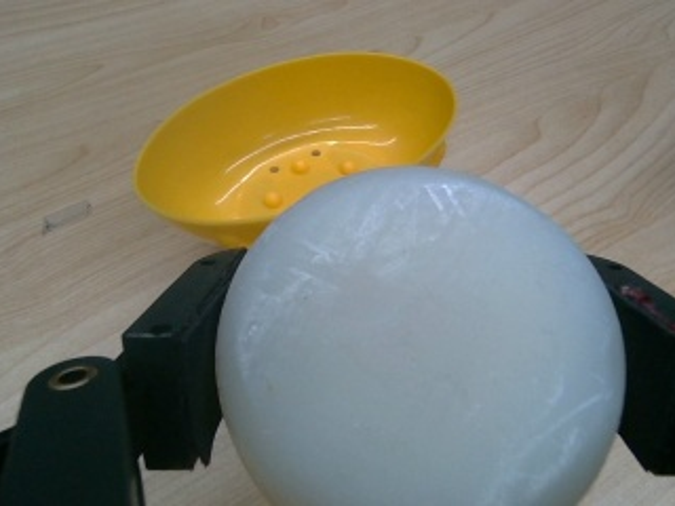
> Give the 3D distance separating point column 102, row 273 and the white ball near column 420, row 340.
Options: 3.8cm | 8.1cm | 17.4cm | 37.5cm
17.4cm
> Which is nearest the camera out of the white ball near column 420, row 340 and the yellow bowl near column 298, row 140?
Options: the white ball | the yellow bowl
the white ball
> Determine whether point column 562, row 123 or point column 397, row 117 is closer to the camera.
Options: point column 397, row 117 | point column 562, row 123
point column 397, row 117
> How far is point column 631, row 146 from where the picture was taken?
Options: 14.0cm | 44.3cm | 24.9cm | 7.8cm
24.9cm
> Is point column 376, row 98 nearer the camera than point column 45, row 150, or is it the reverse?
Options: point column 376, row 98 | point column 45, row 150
point column 376, row 98
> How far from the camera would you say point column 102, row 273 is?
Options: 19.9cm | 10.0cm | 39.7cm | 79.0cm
19.9cm
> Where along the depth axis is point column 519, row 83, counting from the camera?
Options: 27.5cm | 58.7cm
27.5cm
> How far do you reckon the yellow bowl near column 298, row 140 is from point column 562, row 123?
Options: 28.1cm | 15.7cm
15.7cm
